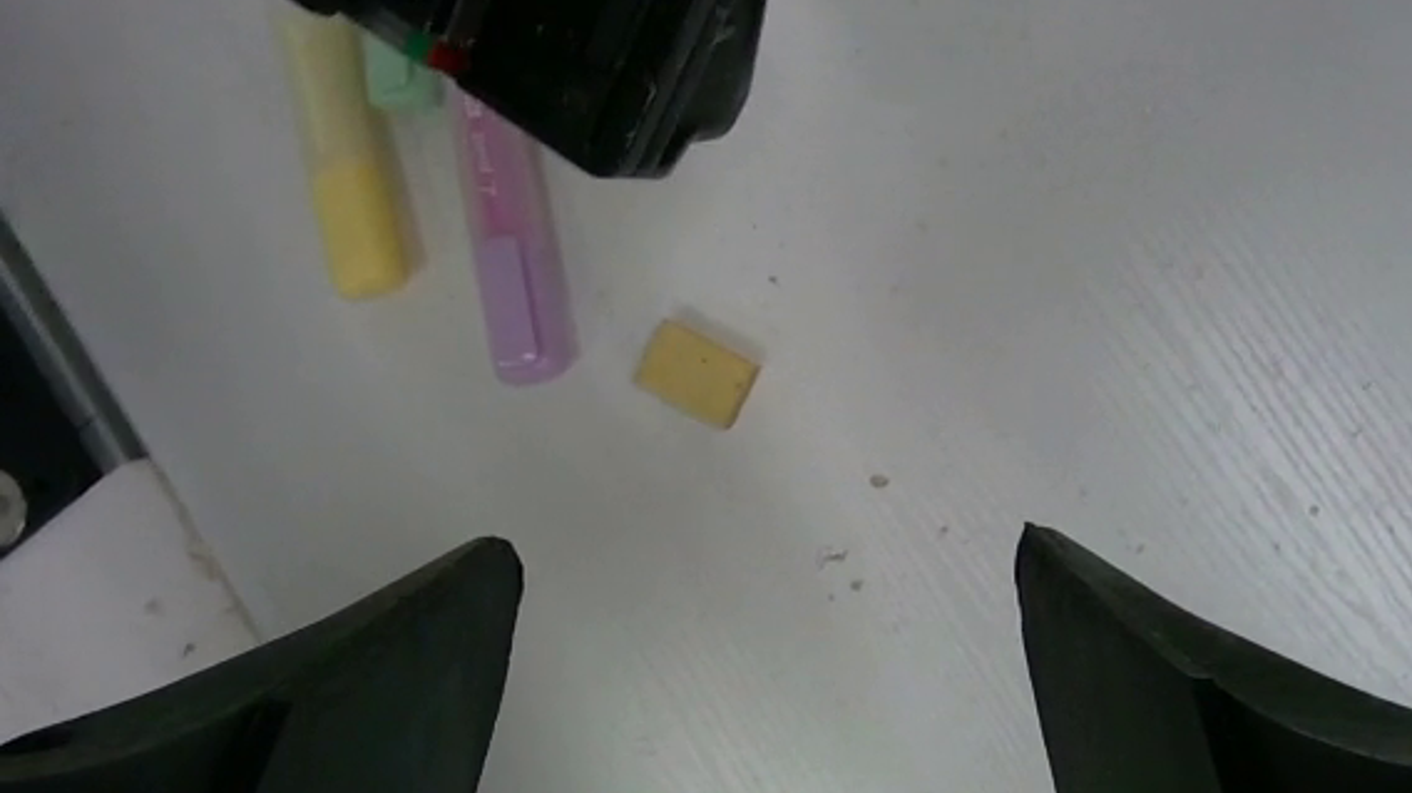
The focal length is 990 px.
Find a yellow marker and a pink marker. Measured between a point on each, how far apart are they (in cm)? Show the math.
Yellow marker: pixel (344, 150), depth ≈ 31.4 cm
Pink marker: pixel (523, 284), depth ≈ 30.1 cm
Gap across the image ≈ 7.6 cm
Depth gap = 31.4 - 30.1 = 1.3 cm
Distance = √(gap across the image² + depth gap²) = √(7.6² + 1.3²) = 7.7 cm
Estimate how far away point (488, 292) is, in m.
0.303
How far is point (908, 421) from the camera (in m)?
0.299
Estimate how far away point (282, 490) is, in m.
0.334
